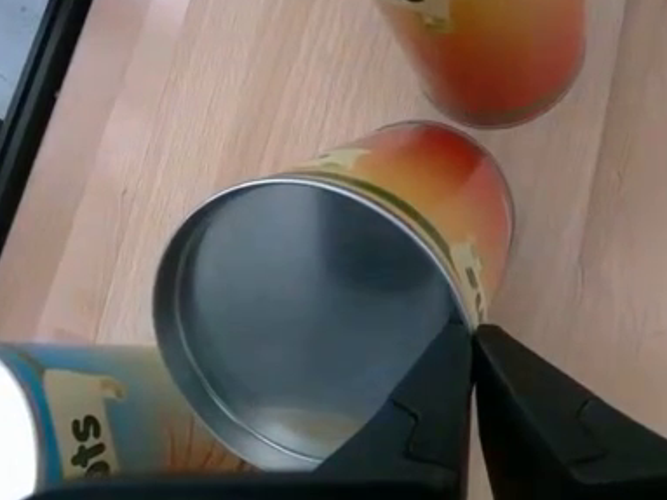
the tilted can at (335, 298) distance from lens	11.9 cm.
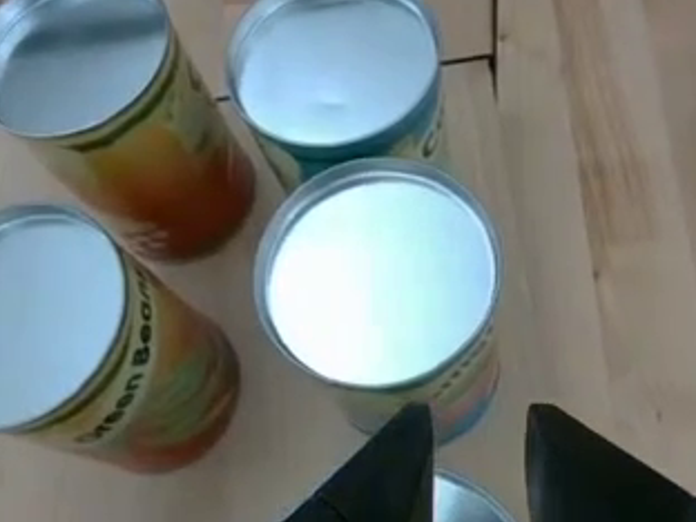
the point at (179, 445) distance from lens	26.7 cm.
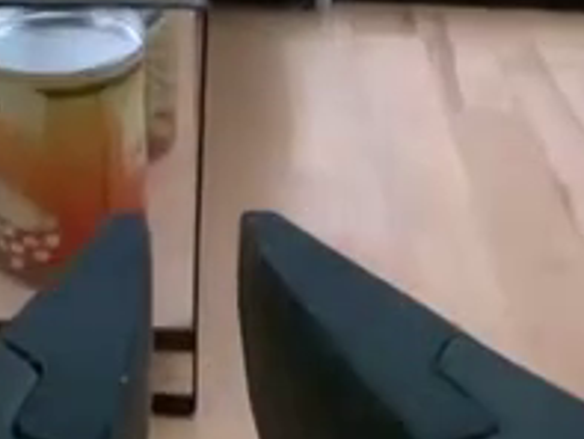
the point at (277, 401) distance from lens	9.4 cm.
